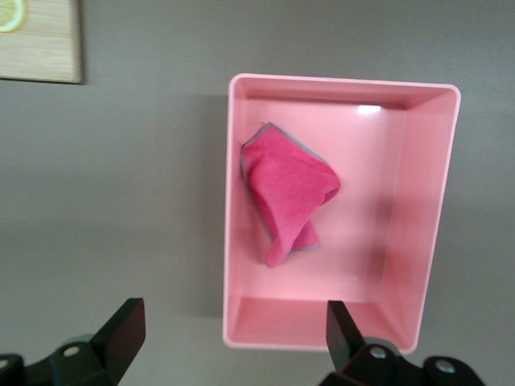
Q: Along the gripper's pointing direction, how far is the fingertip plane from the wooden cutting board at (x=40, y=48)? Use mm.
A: 262 millimeters
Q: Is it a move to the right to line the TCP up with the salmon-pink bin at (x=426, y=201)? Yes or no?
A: yes
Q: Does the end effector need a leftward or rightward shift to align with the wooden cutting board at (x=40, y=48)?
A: left
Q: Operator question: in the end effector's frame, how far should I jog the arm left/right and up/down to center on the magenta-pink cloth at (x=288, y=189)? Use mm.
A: right 50 millimeters, up 39 millimeters
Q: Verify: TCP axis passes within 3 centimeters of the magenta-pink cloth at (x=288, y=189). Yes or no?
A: no
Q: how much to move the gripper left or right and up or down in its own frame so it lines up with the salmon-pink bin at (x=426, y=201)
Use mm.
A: right 214 millimeters, up 27 millimeters
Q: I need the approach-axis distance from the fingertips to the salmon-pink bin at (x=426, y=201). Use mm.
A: 212 millimeters
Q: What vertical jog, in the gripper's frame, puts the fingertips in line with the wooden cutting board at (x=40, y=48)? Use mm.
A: up 218 millimeters
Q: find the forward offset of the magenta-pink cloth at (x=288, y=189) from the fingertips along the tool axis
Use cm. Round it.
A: 24 centimeters
